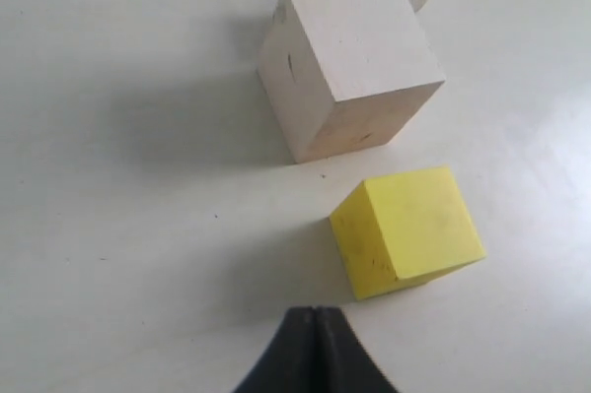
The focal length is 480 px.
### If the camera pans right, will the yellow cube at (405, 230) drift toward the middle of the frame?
yes

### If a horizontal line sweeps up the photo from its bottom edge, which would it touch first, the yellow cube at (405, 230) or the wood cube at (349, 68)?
the yellow cube

